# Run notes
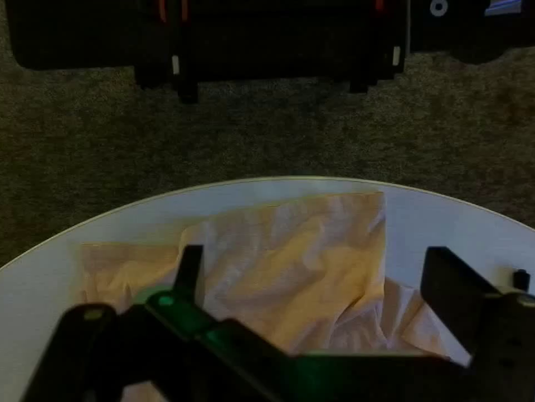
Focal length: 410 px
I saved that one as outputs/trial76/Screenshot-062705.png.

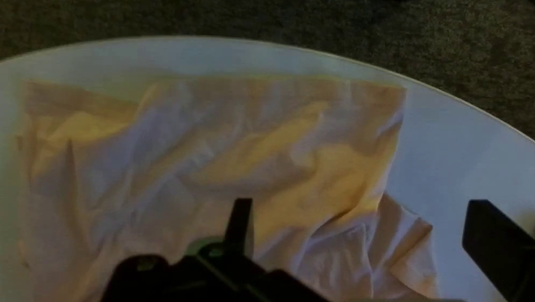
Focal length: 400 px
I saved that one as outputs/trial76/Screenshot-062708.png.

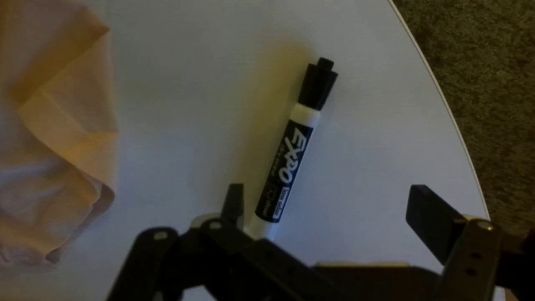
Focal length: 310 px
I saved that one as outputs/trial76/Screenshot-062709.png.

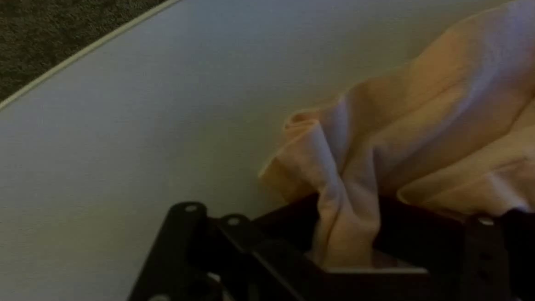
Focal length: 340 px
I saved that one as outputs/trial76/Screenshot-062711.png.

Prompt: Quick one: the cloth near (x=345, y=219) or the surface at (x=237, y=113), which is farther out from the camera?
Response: surface at (x=237, y=113)

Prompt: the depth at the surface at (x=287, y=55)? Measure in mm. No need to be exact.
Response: 140

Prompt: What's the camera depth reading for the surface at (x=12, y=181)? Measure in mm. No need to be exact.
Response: 144

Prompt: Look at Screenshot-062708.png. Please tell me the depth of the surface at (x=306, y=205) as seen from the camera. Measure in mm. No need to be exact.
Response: 393

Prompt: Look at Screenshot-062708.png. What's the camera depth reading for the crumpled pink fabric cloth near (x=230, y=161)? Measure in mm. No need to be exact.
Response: 411

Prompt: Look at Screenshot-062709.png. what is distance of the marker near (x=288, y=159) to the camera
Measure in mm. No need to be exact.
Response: 181

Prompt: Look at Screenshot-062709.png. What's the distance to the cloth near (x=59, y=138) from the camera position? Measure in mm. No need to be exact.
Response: 168

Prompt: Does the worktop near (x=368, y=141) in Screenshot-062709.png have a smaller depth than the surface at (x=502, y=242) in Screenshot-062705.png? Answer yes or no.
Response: Yes

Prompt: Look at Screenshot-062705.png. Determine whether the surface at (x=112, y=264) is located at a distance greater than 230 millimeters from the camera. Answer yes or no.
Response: Yes

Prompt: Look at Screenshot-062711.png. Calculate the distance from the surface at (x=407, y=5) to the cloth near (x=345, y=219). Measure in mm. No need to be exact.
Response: 93

